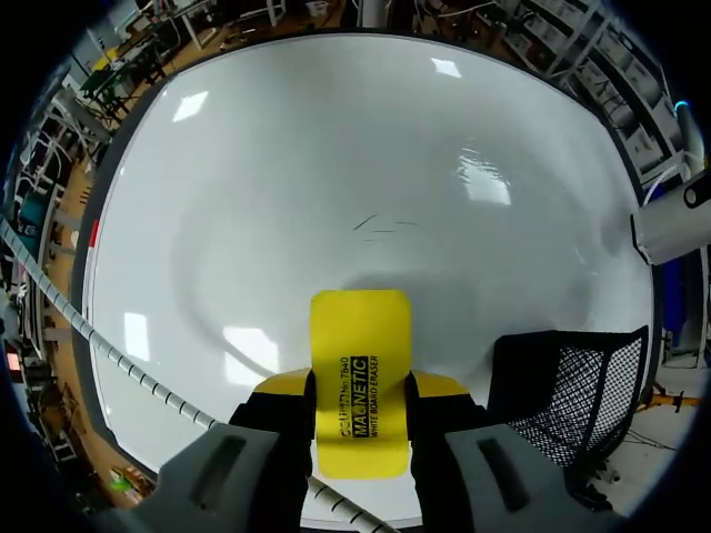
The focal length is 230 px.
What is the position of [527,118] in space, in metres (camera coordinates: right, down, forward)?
(0.203, -0.188, 0.185)

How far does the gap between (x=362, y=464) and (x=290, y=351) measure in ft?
0.278

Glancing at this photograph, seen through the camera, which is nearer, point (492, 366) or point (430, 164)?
point (492, 366)

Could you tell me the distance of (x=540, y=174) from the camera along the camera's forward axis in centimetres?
17.1

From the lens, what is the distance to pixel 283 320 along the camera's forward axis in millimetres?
145

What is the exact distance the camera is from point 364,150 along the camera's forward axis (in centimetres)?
16.7

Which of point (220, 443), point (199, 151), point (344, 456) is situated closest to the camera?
point (220, 443)

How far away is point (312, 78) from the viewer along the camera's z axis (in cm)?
18.3

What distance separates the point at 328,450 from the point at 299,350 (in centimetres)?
6.9

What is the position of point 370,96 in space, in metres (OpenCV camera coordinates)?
(0.009, -0.168, 0.178)

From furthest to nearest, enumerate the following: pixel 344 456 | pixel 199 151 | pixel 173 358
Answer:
1. pixel 199 151
2. pixel 173 358
3. pixel 344 456

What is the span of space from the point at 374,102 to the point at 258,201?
139 millimetres

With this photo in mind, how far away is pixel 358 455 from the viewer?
8.6cm

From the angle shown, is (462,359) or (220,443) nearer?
(220,443)

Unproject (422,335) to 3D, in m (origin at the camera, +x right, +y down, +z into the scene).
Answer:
(0.040, 0.042, 0.146)

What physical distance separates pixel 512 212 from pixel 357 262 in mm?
136

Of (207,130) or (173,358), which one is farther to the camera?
(207,130)

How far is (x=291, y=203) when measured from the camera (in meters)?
0.158

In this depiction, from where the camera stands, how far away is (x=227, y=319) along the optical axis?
0.144m

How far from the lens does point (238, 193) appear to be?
15.9 centimetres

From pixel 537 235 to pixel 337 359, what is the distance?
0.614 ft

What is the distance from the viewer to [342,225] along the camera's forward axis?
15.6 cm

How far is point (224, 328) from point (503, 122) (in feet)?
1.061
